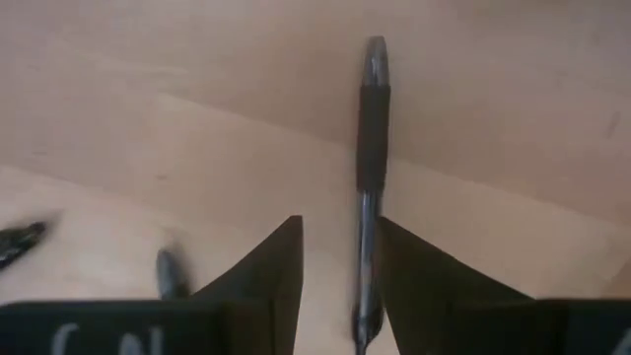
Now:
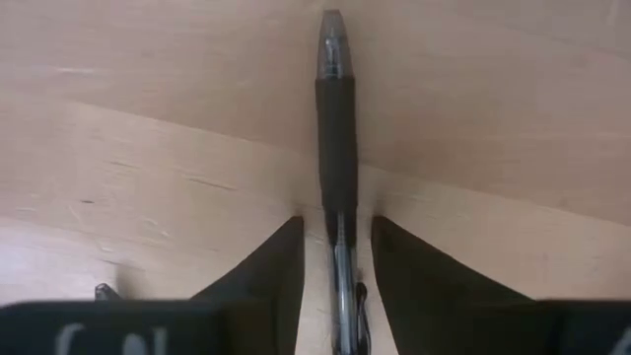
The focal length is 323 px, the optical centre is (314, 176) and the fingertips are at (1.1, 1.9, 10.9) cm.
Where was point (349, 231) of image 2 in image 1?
[376, 208]
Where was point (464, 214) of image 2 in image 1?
[467, 202]
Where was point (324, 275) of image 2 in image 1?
[350, 246]
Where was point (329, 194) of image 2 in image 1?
[362, 178]
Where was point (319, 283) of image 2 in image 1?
[345, 253]
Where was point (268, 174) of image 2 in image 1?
[311, 160]
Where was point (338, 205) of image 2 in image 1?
[370, 186]
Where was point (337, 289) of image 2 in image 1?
[360, 260]
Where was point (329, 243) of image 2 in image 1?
[357, 218]
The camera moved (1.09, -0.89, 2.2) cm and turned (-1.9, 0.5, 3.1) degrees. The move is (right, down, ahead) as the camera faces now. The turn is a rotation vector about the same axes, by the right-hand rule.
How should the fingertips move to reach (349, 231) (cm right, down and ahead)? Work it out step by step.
Same point in image 1: (376, 208)
Lens distortion: small
Corrected for the turn = (376, 208) rotated by (1.9, -0.5, -3.1) degrees = (374, 194)
Parallax in y = 194 - 231 = -37 px
Pixels from centre = 194 - 176 = 18 px
Depth = (focal length · move down - pixels from centre · move ahead) / parallax = (323 · (-0.89) - 18 · 2.2) / (-37) = (-287.47 - 39.6) / (-37) = -327.07 / (-37) = 8.8 cm
Right of the camera = (x - centre x) · depth / focal length = (349 - 314) · 8.8 / 323 = 1.0 cm
Down from the camera = (y - centre y) · depth / focal length = (231 - 176) · 8.8 / 323 = 1.5 cm
Offset = (right, down, depth) - fingertips = (1.0, 1.5, 8.8) - (1.1, 1.9, 10.9) = (-0.1, -0.4, -2.1) cm
Would closing now pinch that exact spot? maybe
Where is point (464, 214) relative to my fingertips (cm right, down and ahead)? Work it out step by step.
Same point in image 1: (467, 202)
Lens distortion: small
Corrected for the turn = (467, 202) rotated by (1.9, -0.5, -3.1) degrees = (464, 183)
Parallax in y = 183 - 214 = -31 px
Pixels from centre = 183 - 176 = 7 px
Depth = (focal length · move down - pixels from centre · move ahead) / parallax = (323 · (-0.89) - 7 · 2.2) / (-31) = (-287.47 - 15.4) / (-31) = -302.87 / (-31) = 9.8 cm
Right of the camera = (x - centre x) · depth / focal length = (464 - 314) · 9.8 / 323 = 4.6 cm
Down from the camera = (y - centre y) · depth / focal length = (214 - 176) · 9.8 / 323 = 1.2 cm
Offset = (right, down, depth) - fingertips = (4.6, 1.2, 9.8) - (1.1, 1.9, 10.9) = (3.5, -0.7, -1.1) cm
Would closing now pinch that exact spot? maybe
